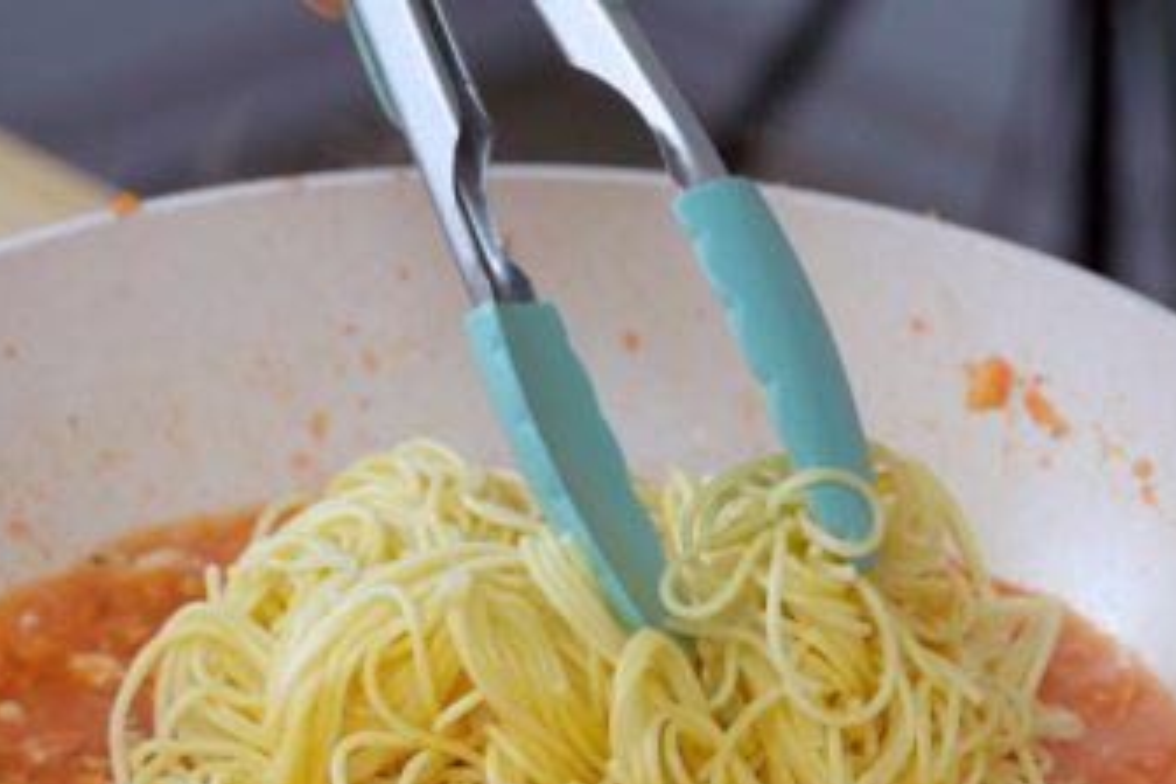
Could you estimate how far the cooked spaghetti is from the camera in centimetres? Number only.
75.4
